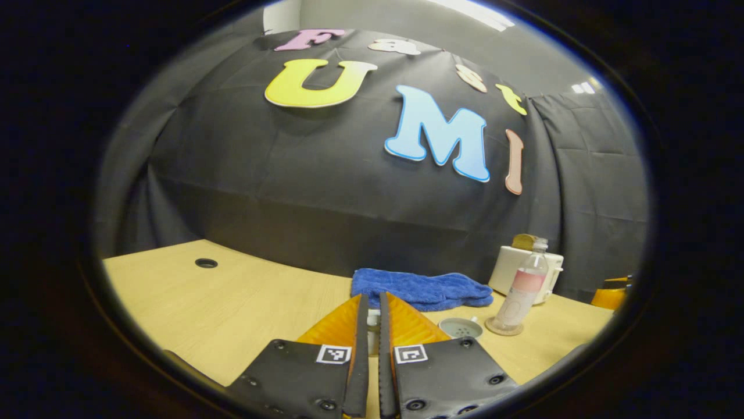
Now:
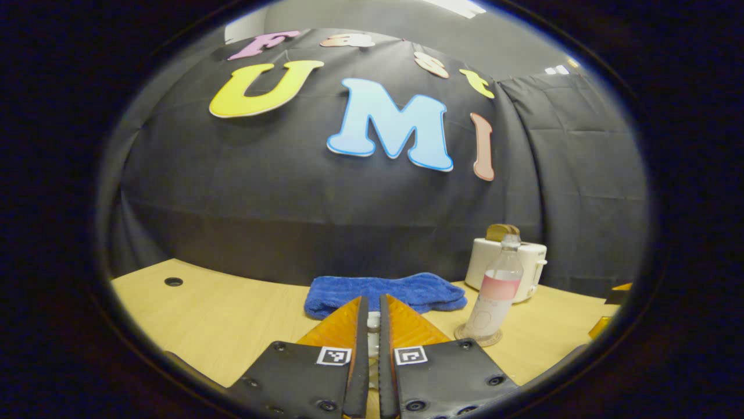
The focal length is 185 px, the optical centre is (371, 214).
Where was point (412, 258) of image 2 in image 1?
[446, 259]
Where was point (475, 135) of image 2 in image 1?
[509, 150]
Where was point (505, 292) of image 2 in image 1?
[533, 285]
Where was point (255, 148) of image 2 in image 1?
[312, 140]
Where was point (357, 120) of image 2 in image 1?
[411, 126]
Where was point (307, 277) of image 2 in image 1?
[348, 269]
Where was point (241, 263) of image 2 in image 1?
[282, 250]
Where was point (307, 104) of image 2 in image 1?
[363, 104]
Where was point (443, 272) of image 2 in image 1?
[471, 274]
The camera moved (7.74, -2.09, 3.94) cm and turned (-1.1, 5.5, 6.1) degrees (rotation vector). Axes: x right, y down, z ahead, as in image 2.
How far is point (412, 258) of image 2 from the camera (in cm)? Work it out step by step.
Match in image 1: (446, 259)
Lens distortion: too large to triangulate
Depth ≈ 51.0 cm
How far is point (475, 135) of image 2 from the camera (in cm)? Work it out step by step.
Match in image 1: (509, 150)
Lens distortion: too large to triangulate
Depth ≈ 58.5 cm
